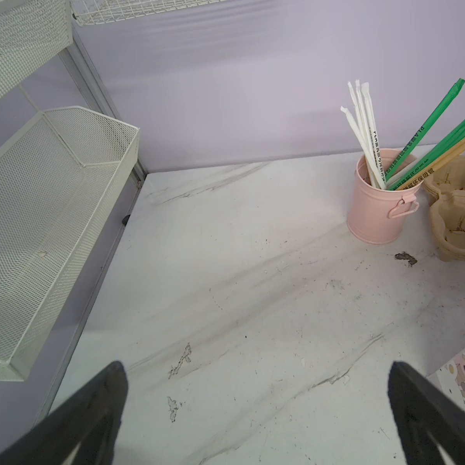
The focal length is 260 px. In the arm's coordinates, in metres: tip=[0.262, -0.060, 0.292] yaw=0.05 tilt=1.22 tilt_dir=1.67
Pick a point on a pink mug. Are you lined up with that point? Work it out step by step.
Pink mug: at (379, 209)
Spot straight below the gripper: (288, 454)
Gap right in the image ≈ 0.160 m
Gap up in the image ≈ 0.257 m
Image right, in the arm's axes = (cos(yaw), sin(yaw)) = (cos(0.05), sin(0.05)) = (0.999, 0.050)
Image up, in the arm's axes = (-sin(yaw), cos(yaw)) = (-0.050, 0.999)
Move = gap right × image right + gap up × image up = 0.160 × (0.999, 0.050) + 0.257 × (-0.050, 0.999) = (0.147, 0.265) m
New position = tip + move = (0.262, -0.060) + (0.147, 0.265) = (0.409, 0.205) m
Distance to move = √(0.147² + 0.265²) = 0.303 m
Lined up (within 0.02 m)? 0.303 ≥ 0.02, so no
